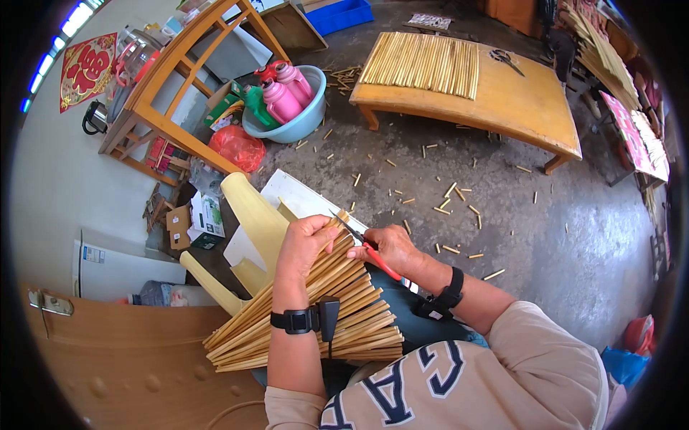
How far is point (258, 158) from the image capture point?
1.082 m

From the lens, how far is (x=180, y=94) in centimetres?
60.3

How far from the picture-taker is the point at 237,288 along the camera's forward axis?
981mm

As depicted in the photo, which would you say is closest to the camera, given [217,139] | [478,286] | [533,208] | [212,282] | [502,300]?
[502,300]

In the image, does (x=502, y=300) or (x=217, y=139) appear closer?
(x=502, y=300)

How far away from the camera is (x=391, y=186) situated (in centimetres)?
87.6

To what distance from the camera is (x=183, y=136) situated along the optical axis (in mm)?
660

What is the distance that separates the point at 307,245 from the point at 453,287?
233 mm

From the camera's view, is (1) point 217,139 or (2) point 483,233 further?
(1) point 217,139

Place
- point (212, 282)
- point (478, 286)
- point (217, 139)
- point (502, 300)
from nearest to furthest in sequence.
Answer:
point (502, 300) < point (478, 286) < point (212, 282) < point (217, 139)

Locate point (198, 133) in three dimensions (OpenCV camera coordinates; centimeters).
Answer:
(-134.1, -72.0, 158.2)

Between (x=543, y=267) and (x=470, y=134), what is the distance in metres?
0.659

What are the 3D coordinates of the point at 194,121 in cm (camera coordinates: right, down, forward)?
(-134.4, -81.4, 149.8)

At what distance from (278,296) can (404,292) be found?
0.722 feet

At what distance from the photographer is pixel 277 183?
756 millimetres

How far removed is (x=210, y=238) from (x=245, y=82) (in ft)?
4.400

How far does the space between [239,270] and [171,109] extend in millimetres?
686

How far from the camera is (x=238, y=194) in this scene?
44.7cm

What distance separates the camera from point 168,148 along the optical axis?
114.3cm

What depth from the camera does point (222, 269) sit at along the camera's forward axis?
1.023 meters

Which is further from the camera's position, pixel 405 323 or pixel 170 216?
pixel 170 216

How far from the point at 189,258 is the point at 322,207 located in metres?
0.424

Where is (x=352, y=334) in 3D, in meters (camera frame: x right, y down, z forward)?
(0.011, 0.197, 0.316)
